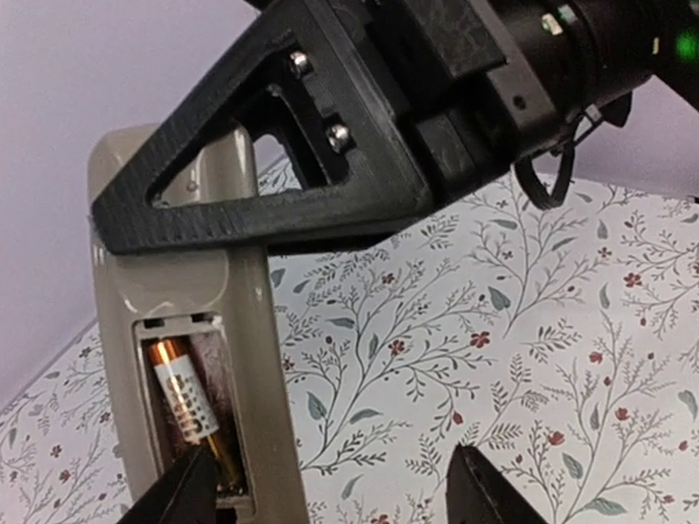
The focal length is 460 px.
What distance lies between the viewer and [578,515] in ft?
0.86

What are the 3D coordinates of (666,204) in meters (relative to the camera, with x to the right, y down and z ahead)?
(0.362, -0.060, 0.445)

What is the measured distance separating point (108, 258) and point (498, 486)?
0.348 ft

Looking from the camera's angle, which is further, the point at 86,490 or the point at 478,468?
the point at 86,490

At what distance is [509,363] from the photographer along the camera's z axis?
373 mm

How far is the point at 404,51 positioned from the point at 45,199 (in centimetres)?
57.1

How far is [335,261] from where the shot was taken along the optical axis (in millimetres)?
532

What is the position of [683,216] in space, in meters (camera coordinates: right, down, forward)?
(0.370, -0.044, 0.425)

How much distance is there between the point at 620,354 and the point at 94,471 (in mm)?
498

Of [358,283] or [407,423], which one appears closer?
[407,423]

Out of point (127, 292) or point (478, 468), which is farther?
point (127, 292)

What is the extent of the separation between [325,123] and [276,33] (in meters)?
0.03

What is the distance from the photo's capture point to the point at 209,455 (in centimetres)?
9.2

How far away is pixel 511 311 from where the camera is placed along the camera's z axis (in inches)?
16.21

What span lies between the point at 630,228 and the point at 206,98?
47.3 cm

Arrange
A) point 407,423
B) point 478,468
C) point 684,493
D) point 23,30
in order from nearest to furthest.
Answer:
point 478,468 → point 684,493 → point 407,423 → point 23,30

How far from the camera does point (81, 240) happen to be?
55.4 cm

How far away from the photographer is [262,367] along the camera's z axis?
0.12 metres

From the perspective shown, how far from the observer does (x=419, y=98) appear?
0.328ft

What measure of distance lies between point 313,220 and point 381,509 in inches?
11.14

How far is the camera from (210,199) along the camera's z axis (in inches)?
4.50

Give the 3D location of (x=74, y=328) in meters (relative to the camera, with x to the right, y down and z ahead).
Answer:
(-0.381, 0.098, 0.569)

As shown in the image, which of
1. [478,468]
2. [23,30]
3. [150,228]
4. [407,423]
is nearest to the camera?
[478,468]
